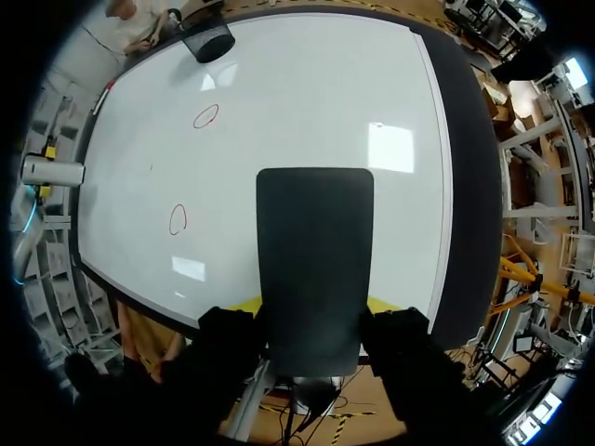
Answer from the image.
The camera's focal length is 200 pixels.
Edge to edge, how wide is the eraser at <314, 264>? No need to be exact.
5 cm
